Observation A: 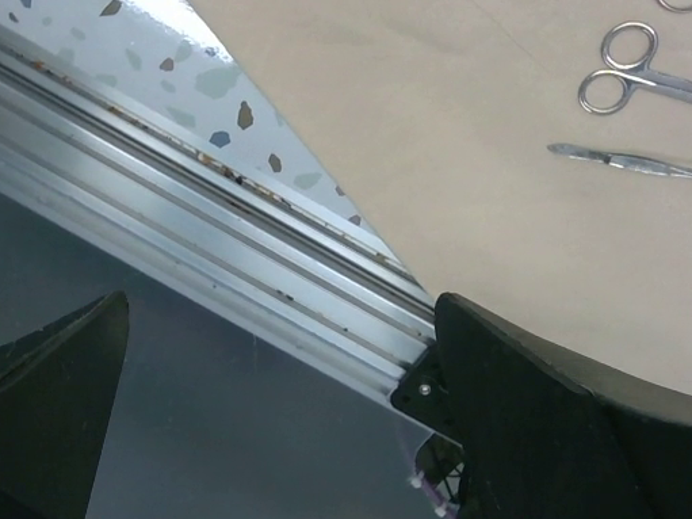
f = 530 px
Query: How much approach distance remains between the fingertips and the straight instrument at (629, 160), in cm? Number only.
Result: 16.6
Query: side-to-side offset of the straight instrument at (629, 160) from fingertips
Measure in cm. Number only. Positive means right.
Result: 21.4
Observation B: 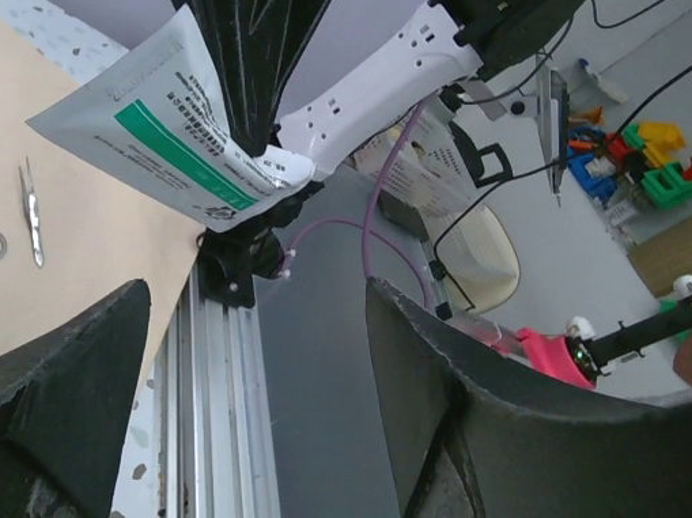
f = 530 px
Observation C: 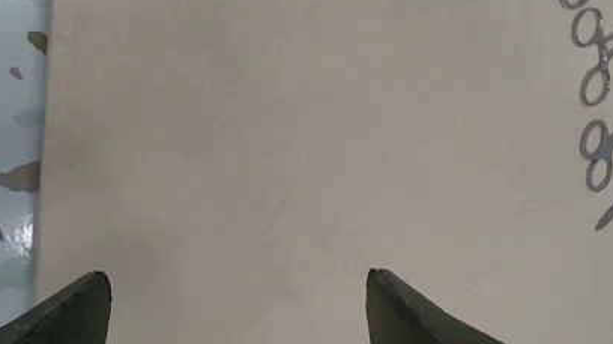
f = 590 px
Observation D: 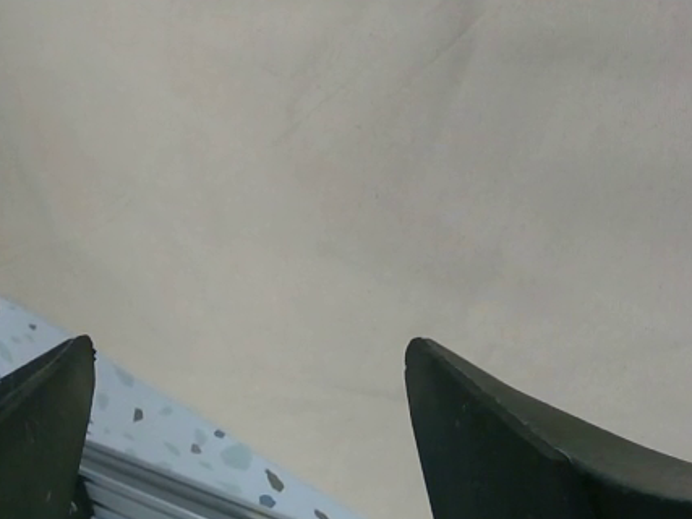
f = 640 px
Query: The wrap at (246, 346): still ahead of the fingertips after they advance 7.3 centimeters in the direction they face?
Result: Yes.
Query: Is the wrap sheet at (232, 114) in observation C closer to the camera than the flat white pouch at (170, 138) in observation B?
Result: No.
